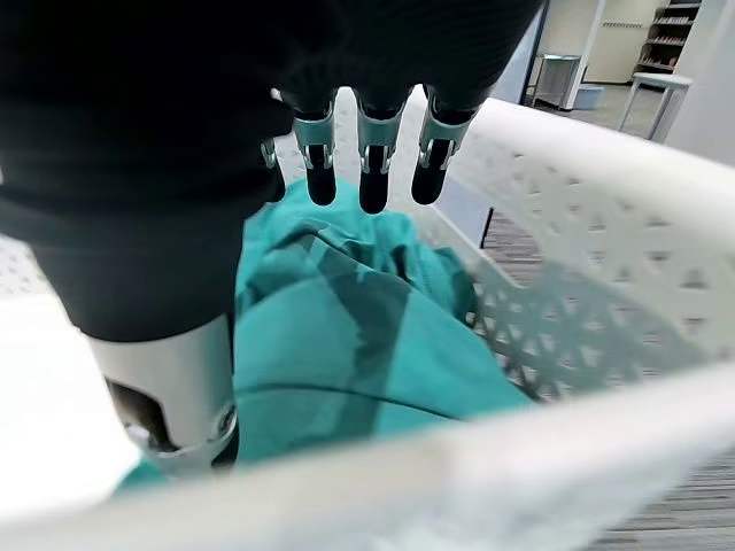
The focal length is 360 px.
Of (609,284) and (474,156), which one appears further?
(474,156)

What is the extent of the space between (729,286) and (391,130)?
13.0 cm

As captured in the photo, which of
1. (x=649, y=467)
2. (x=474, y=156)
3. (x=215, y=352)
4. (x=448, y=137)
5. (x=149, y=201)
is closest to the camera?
(x=149, y=201)

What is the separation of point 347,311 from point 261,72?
0.148 metres

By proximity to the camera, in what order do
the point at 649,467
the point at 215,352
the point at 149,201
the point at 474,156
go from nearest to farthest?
the point at 149,201, the point at 215,352, the point at 649,467, the point at 474,156

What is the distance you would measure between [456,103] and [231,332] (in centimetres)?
8.3

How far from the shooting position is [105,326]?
63mm

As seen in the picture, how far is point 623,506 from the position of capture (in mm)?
117

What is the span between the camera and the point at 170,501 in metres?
0.082

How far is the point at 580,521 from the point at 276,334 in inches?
5.62

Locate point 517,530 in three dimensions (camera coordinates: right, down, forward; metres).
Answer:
(0.051, 0.072, 0.111)

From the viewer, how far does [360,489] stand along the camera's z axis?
0.083 meters

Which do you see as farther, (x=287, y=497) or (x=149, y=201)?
(x=287, y=497)

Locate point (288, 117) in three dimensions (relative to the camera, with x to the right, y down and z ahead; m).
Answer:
(-0.011, -0.032, 0.067)

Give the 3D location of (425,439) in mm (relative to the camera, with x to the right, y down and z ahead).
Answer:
(20, 39, 97)

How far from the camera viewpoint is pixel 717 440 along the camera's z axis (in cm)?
9.8

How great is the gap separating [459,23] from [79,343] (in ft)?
0.880

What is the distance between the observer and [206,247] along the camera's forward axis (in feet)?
0.197

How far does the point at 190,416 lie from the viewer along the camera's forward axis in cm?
7.7

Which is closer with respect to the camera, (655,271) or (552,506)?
(552,506)

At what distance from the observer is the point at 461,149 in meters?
0.227

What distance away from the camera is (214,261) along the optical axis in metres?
0.063

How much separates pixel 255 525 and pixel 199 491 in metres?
0.015
